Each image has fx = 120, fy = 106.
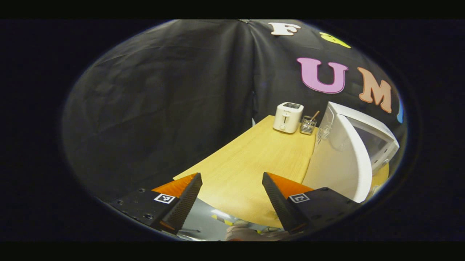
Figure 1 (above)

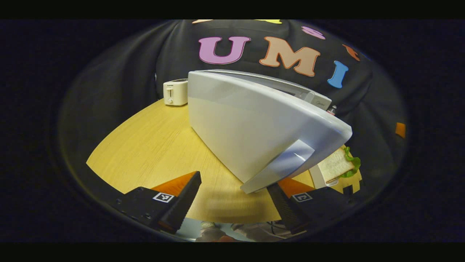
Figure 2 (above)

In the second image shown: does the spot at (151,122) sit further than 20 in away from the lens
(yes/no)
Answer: no
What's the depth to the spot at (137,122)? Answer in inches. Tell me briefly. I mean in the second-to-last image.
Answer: About 13.1 in from the camera.
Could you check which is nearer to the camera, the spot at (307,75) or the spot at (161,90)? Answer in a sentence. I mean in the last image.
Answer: That would be the spot at (307,75).
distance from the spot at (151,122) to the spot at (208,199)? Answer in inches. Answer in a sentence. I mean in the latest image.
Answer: It comes to 15.2 in.
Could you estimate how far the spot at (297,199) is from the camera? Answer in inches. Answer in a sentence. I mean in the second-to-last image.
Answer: It's roughly 2.6 in from the lens.
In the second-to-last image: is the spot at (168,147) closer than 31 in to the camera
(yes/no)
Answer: yes
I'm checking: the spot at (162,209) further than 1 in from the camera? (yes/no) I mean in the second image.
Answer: yes
